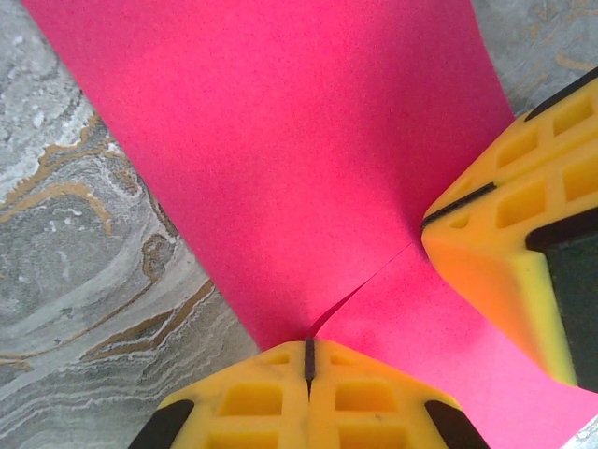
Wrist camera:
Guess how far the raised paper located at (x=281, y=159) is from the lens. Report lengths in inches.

3.5 inches.

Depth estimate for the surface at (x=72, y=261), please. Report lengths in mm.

79 millimetres.

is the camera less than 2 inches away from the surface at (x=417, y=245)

No.

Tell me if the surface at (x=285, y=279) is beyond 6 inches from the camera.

No.

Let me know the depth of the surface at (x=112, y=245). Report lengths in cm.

8.1 centimetres.

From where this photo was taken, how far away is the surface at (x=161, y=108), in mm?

80 millimetres.

